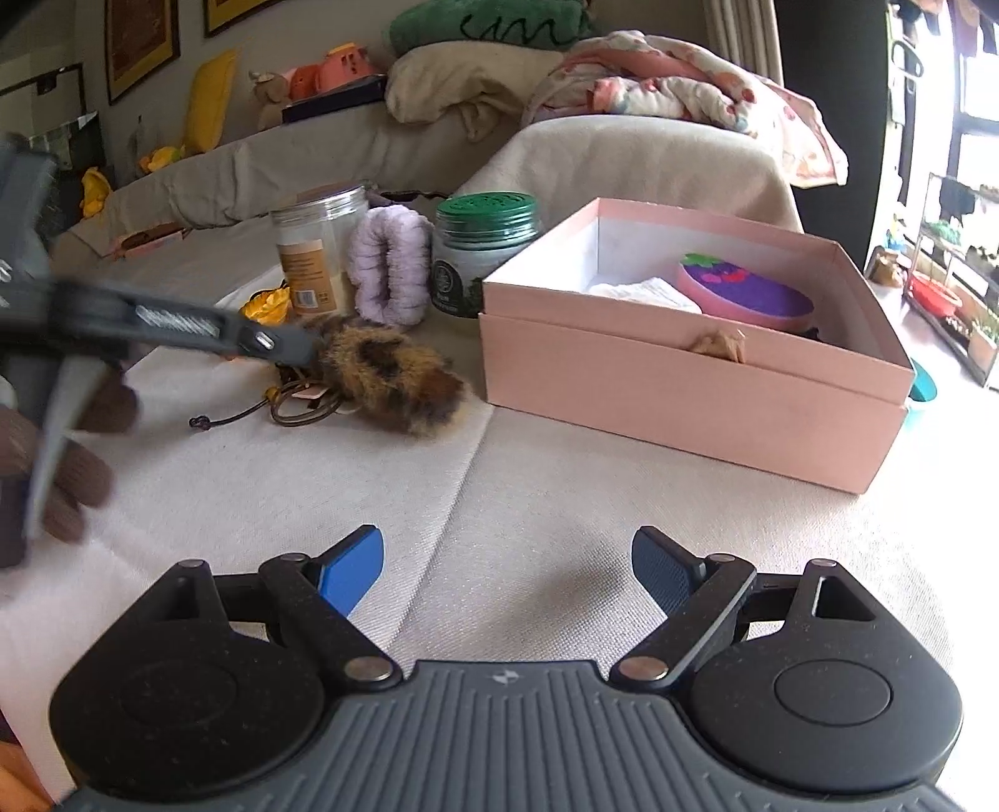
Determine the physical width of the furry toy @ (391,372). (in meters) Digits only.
0.044
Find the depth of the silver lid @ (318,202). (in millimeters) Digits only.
265
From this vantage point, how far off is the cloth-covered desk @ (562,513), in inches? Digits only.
7.2
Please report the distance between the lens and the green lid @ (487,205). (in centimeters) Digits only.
26.8
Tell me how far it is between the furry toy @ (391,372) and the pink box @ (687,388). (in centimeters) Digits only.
13.2
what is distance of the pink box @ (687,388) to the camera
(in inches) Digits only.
7.2
